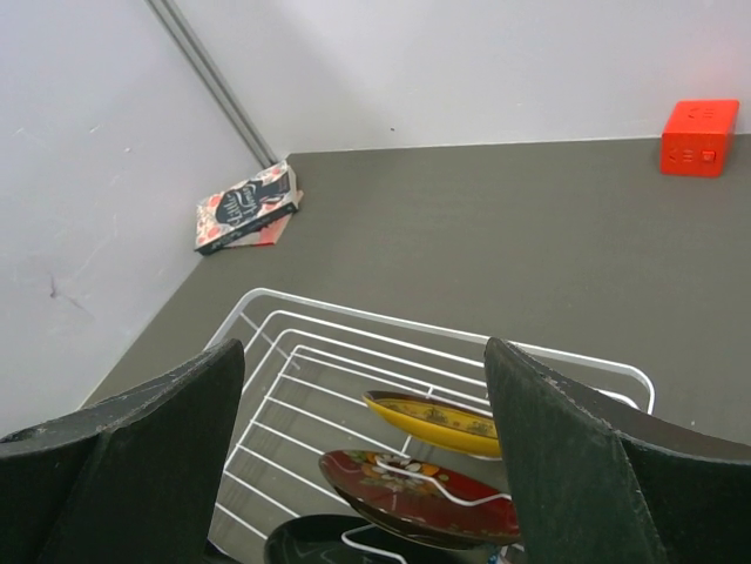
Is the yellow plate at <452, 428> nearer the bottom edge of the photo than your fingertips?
Yes.
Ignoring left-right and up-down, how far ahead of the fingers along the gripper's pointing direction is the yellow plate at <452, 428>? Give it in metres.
Looks like 0.043 m.
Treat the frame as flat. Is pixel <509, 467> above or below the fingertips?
Pixel <509, 467> appears below the fingertips in the frame.
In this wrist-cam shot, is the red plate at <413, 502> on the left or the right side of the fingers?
Right!
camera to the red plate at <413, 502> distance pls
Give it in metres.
0.296 m or so.
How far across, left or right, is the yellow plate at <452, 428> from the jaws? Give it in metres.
0.055 m to the right or so.
